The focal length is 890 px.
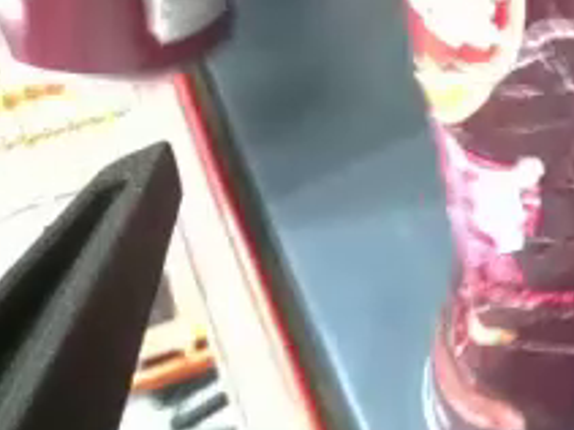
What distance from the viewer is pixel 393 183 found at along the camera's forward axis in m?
0.292

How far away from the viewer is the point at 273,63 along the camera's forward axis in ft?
1.095

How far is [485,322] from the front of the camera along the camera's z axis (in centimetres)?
17.8

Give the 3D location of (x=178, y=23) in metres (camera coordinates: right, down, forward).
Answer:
(-0.030, -0.054, 0.262)

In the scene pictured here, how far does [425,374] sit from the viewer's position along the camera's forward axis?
251mm

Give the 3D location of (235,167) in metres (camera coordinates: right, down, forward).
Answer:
(-0.016, -0.016, 0.299)

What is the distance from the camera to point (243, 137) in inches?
12.15

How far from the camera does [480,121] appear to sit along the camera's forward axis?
0.136 meters

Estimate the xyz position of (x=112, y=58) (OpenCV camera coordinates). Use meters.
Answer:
(-0.047, -0.044, 0.261)

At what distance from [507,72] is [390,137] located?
182mm

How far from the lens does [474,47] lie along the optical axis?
0.125 m

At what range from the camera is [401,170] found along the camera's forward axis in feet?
0.972

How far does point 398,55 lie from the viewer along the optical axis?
0.334 m
